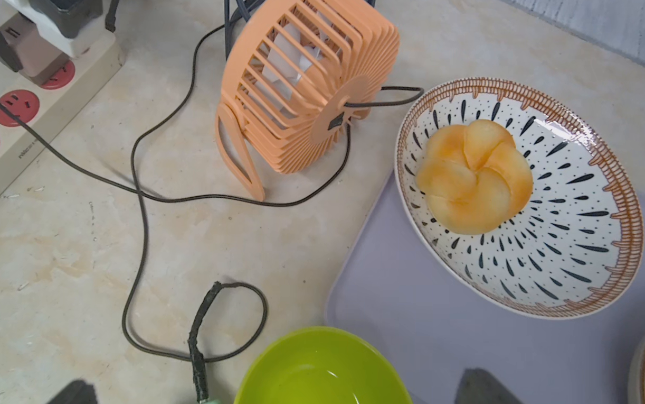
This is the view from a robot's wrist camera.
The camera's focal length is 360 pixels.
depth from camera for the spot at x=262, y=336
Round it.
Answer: About 27 centimetres
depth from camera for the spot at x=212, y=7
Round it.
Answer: About 38 centimetres
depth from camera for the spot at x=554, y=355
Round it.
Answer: About 32 centimetres
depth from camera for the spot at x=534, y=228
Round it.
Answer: About 34 centimetres
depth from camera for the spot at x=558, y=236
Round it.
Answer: About 34 centimetres
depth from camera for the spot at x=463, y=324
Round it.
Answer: About 31 centimetres
